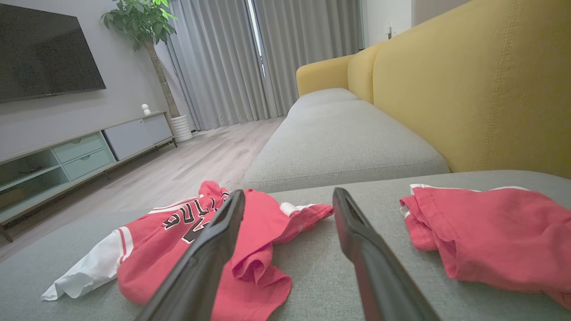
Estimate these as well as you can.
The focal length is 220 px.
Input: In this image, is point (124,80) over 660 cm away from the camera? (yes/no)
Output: No
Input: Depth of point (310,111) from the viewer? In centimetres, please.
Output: ~125.1 cm
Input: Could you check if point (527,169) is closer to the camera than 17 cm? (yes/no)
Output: No
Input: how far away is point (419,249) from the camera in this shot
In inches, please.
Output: ~8.7 in
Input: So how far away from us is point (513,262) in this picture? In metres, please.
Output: ~0.159 m
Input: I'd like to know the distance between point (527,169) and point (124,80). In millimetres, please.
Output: ~3518 mm
